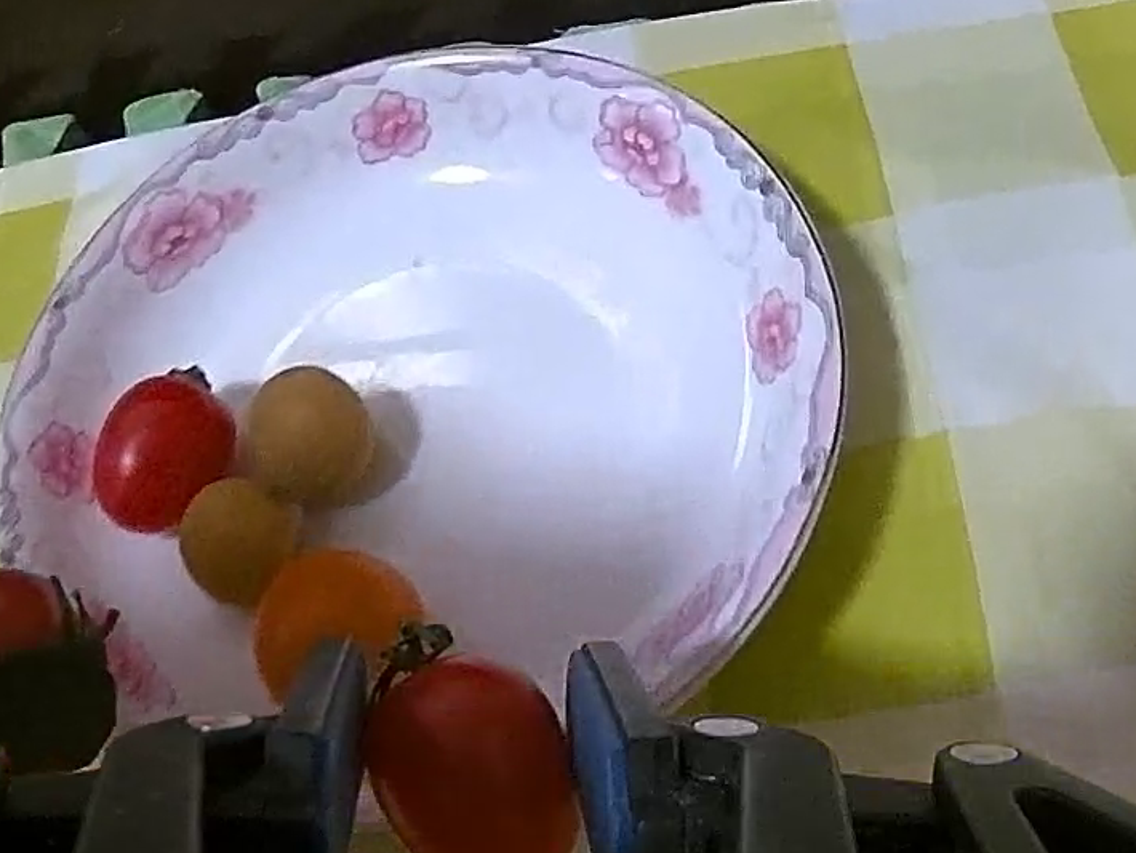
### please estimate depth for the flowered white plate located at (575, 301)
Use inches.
approximately 10.5 inches

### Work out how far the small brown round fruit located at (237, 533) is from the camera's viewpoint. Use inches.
approximately 9.3 inches

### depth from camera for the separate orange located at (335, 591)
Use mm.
approximately 212 millimetres

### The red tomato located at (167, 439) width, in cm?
approximately 3.5 centimetres

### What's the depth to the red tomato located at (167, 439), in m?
approximately 0.247 metres

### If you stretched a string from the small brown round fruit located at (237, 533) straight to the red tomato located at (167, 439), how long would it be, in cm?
approximately 2.7 centimetres

